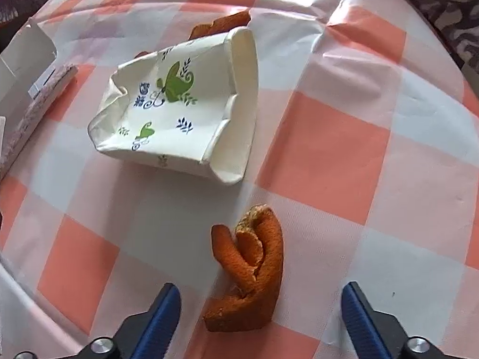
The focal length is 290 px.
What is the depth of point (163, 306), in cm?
9.6
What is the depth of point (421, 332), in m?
0.113
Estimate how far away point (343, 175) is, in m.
0.136
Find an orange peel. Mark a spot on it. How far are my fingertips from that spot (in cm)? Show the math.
Where the fingertips would meet: pixel (266, 295), depth ≈ 12.9 cm
Orange peel: pixel (252, 266), depth ≈ 11.0 cm
Ahead = object depth - fingertip depth = 11.0 - 12.9 = -1.9 cm
Right of the fingertips ≈ -0.5 cm
Down from the fingertips ≈ -1.7 cm
Distance = sqrt(ahead^2 + right^2 + down^2) = sqrt((-1.9)^2 + (-0.5)^2 + (-1.7)^2) = 2.6 cm
